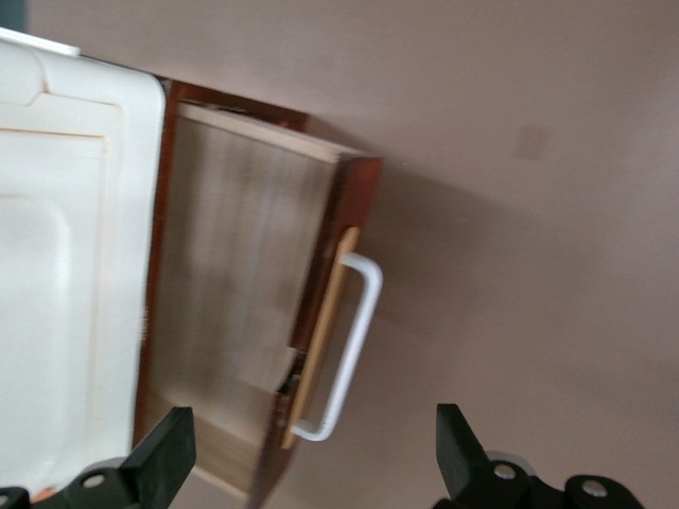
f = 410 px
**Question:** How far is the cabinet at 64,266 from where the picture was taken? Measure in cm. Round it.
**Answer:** 25 cm

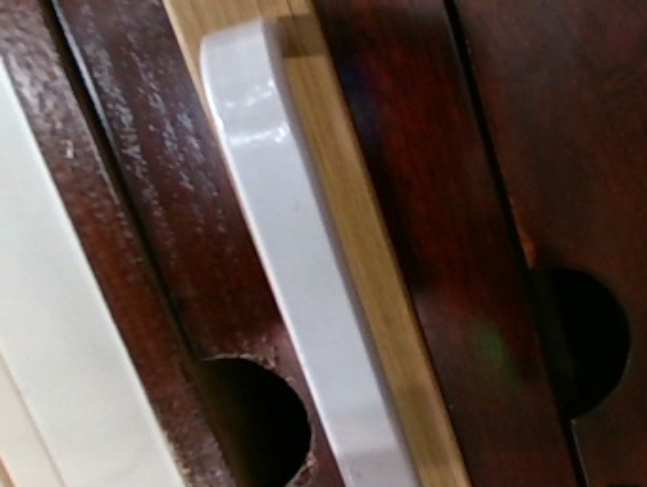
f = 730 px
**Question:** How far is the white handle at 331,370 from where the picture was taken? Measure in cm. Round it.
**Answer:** 14 cm

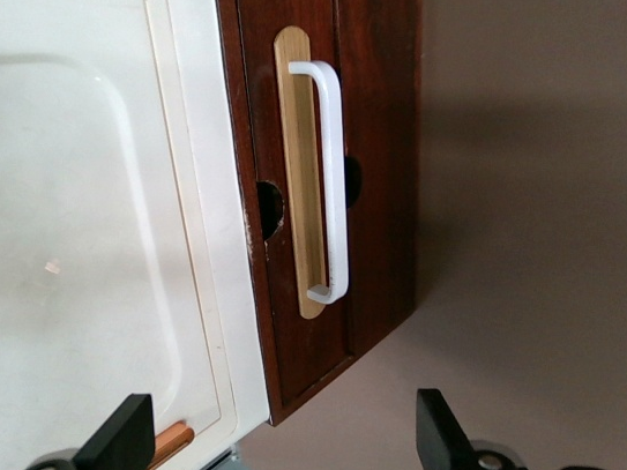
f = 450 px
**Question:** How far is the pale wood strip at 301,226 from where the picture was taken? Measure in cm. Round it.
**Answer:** 32 cm

